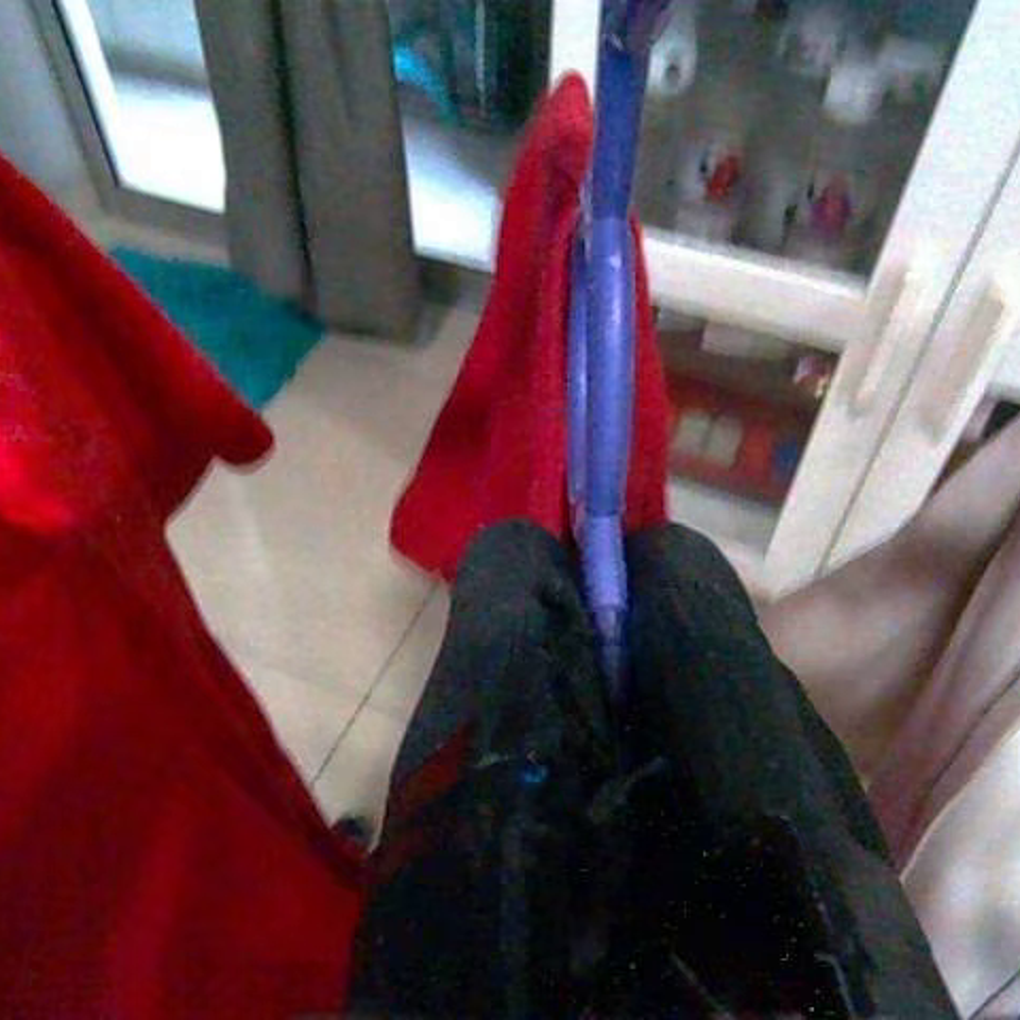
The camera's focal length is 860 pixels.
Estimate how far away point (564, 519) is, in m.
0.09
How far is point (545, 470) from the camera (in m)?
0.10
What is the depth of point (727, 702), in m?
0.07
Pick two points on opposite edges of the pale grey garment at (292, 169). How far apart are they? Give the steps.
Physical size ≈ 23.6 cm
Edge pixels: (228, 178), (403, 156)
Size in pixels = sqrt((403 - 228)^2 + (178 - 156)^2) = 176 px
